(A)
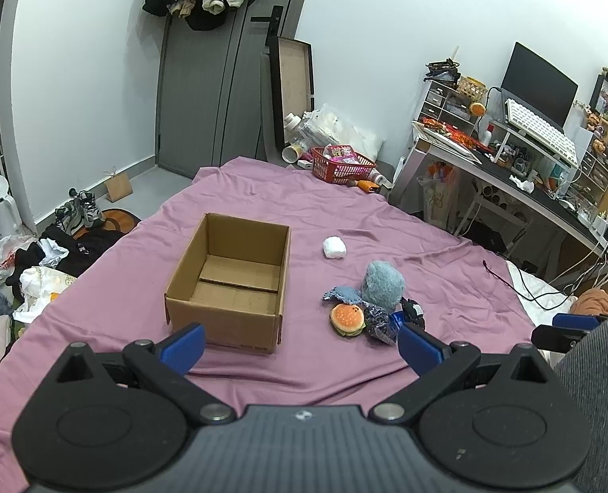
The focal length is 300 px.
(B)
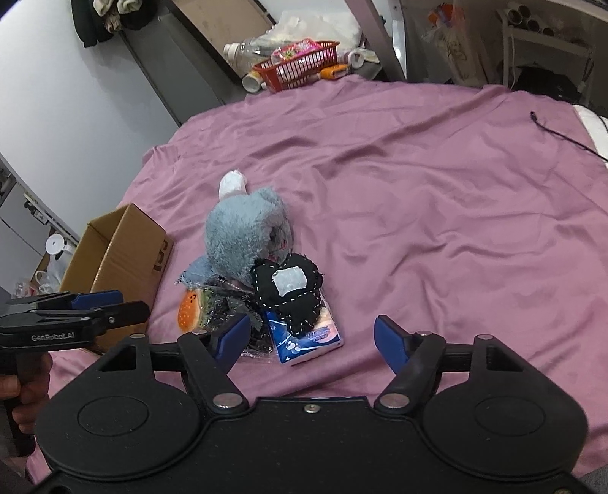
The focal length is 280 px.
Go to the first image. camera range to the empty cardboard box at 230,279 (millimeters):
512
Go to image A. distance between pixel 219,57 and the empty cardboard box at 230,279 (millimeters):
1280
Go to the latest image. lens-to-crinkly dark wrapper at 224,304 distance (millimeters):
245
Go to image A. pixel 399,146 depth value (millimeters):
1220
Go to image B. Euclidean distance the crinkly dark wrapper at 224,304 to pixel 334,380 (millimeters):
117
